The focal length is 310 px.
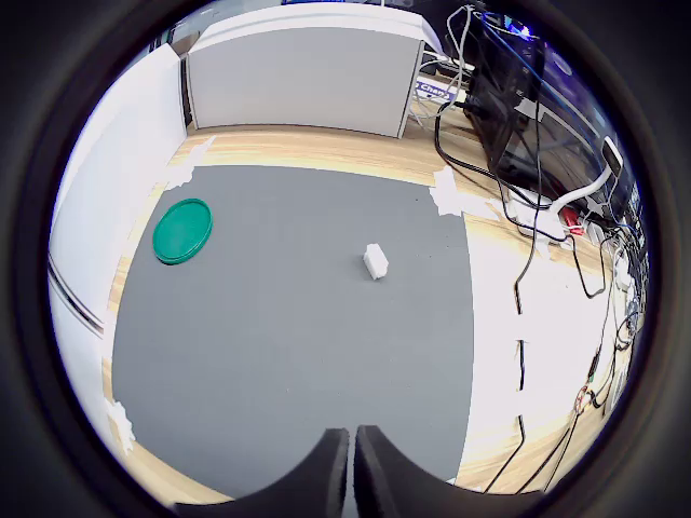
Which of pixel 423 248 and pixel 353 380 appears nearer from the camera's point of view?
pixel 353 380

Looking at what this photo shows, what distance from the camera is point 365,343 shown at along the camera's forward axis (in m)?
0.258

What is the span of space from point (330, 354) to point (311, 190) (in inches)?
7.21

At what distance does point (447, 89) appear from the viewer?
49.7 centimetres

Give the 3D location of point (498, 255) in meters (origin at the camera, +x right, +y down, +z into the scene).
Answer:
(0.174, -0.014, 0.316)

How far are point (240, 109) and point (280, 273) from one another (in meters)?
0.278

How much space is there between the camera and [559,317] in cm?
28.3

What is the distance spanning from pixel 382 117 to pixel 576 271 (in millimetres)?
374

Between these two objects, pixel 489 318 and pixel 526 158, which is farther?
pixel 526 158

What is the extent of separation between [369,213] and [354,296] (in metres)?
0.098

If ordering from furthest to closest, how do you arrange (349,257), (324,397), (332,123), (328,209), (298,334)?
1. (332,123)
2. (328,209)
3. (349,257)
4. (298,334)
5. (324,397)

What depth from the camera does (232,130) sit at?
39.4 centimetres

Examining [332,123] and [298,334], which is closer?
[298,334]

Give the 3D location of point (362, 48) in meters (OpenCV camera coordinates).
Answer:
(0.016, -0.267, 0.261)

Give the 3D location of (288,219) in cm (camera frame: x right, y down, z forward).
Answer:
(-6.2, -5.0, 31.4)

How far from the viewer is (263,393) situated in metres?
0.228

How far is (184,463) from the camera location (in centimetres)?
17.0

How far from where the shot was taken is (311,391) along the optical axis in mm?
234

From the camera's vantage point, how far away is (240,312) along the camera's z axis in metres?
0.261

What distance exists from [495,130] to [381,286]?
306mm

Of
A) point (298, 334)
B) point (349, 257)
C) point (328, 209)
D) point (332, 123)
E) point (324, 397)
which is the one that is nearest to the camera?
point (324, 397)

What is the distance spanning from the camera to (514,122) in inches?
11.37

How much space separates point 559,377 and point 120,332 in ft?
1.742
